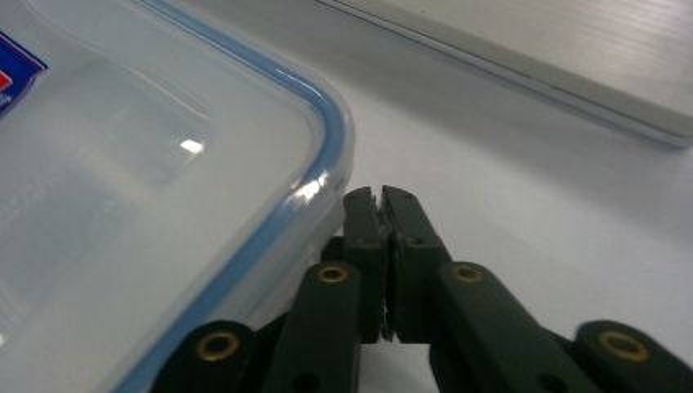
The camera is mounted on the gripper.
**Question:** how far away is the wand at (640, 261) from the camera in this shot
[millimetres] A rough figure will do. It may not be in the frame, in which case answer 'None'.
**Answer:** None

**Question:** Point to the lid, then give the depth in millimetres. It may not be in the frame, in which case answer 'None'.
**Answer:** (123, 164), 165 mm

